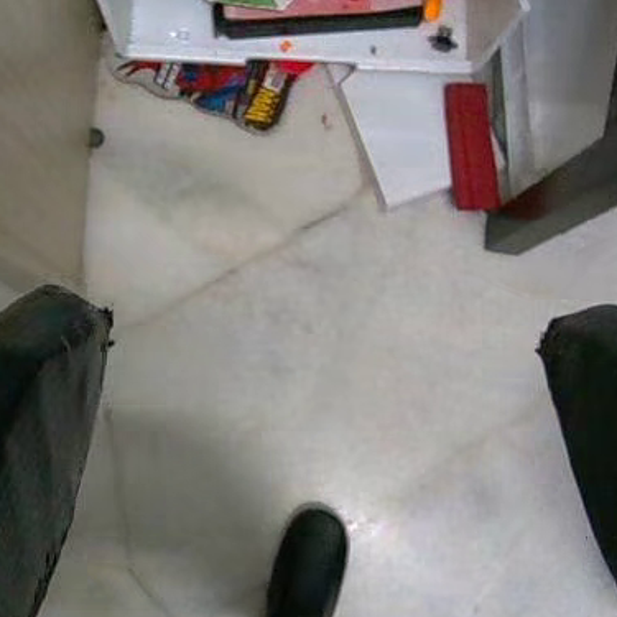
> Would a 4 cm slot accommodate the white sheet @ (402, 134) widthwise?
no
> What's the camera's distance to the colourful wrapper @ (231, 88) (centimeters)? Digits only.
69.6
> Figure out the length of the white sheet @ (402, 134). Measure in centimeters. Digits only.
14.0
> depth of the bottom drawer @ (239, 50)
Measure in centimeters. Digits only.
65.9
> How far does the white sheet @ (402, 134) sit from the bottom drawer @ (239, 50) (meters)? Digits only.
0.188
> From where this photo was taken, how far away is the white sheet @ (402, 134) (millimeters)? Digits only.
693
